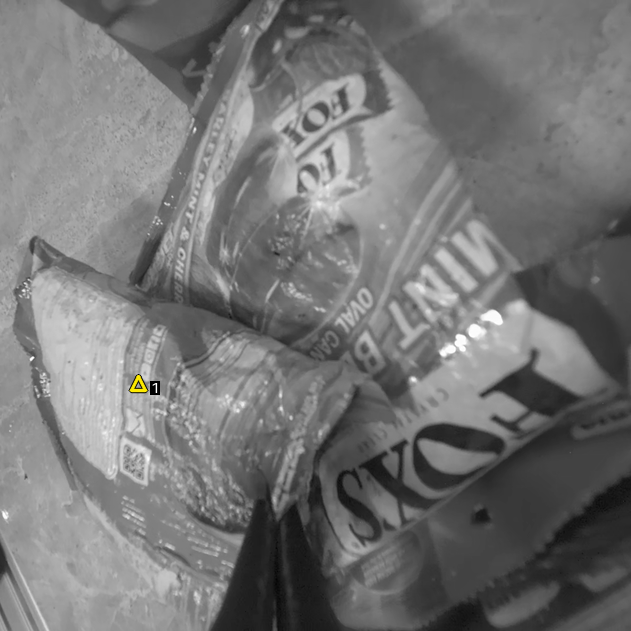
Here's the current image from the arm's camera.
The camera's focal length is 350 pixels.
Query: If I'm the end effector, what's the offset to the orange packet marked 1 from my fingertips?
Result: Left: 3.9 cm, then up: 2.4 cm, then forward: 2.4 cm
